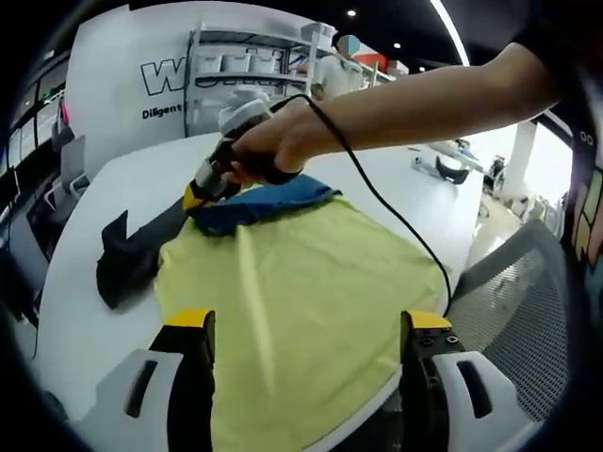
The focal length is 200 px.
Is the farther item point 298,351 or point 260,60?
point 260,60

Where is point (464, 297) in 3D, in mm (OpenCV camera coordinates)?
(249, 113, 225)

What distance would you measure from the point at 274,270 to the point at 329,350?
0.363ft

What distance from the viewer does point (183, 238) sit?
9.21 inches

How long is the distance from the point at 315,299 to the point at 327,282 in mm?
28

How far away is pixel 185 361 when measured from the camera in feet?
0.180

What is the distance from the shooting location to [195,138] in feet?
2.656

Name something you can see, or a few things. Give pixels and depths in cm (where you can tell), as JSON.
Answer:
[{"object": "white table", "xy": [75, 320]}, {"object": "mesh chair", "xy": [513, 330]}, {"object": "dark sleeve", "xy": [127, 259]}, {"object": "shirt", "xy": [301, 282], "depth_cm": 21.7}]

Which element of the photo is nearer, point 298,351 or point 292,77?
point 298,351

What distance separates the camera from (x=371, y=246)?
284 millimetres

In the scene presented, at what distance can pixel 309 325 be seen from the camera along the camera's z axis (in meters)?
0.175

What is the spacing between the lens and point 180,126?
1947 millimetres

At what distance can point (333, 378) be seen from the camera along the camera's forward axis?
132 mm

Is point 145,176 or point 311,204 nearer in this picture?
point 311,204

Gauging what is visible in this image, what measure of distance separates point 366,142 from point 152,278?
0.290 m

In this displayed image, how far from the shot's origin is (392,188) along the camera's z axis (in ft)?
1.604

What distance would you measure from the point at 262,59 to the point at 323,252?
2.439 metres

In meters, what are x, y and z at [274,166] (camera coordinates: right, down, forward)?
(-0.036, -0.066, 0.217)
